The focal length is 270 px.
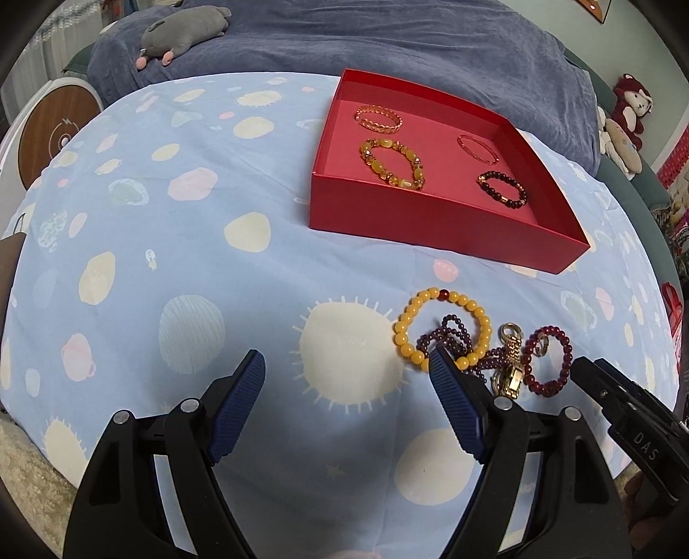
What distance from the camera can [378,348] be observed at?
14.6cm

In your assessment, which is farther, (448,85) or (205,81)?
(448,85)

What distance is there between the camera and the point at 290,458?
11.0 centimetres

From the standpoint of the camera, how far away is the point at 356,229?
176mm

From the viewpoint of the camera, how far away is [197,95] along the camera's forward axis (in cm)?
28.4

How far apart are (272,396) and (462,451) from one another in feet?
0.37

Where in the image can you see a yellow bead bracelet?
(443, 329)

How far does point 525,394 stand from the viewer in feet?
0.46

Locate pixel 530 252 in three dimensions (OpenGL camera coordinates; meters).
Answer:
(0.150, 0.022, -0.176)

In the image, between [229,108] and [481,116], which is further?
[481,116]

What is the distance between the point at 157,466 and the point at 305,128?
31.4cm

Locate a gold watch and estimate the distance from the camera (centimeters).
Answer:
[510,369], 13.9 centimeters

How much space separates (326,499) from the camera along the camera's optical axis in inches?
3.97

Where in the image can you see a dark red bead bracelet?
(549,361)

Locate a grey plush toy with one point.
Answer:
(181, 32)

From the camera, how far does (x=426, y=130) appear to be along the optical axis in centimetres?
28.5

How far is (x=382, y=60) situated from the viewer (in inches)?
24.36

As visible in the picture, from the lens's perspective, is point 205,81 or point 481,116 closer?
point 481,116

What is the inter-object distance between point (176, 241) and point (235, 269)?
5.4 centimetres

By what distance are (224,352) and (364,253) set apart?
0.11 meters

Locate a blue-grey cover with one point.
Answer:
(387, 47)

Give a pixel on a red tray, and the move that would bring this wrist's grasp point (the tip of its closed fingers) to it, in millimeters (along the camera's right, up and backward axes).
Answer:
(435, 234), offset (62, 66, -42)

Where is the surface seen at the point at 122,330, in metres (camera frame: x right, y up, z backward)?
(-0.143, -0.032, -0.123)
